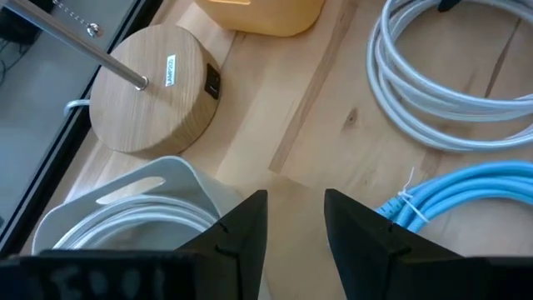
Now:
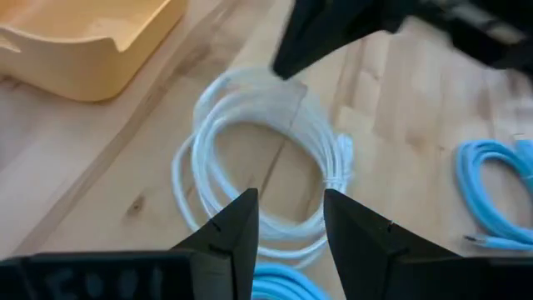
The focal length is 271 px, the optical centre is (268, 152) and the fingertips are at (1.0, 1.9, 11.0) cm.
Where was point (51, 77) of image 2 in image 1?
[267, 20]
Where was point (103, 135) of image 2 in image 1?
[311, 62]
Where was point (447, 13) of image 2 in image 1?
out of view
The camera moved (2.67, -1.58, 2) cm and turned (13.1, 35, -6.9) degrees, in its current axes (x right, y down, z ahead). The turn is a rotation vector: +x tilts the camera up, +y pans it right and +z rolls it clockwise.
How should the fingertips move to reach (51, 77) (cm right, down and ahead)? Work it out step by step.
In image 1: (267, 20)
Lens distortion: too large to triangulate
Estimated depth ≈ 19.5 cm
Right of the camera ≈ -15.9 cm
Down from the camera ≈ -5.5 cm
From the fingertips = (right, down, depth) − fingertips = (-15.9, -5.5, 19.5) − (1.0, 1.9, 11.0) = (-16.9, -7.4, 8.5) cm
Would closing now pinch that exact spot? no
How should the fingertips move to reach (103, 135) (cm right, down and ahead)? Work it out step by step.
In image 1: (311, 62)
Lens distortion: too large to triangulate
Estimated depth ≈ 21.9 cm
Right of the camera ≈ -13.5 cm
Down from the camera ≈ -1.4 cm
From the fingertips = (right, down, depth) − fingertips = (-13.5, -1.4, 21.9) − (1.0, 1.9, 11.0) = (-14.5, -3.3, 10.9) cm
Would closing now pinch that exact spot? no
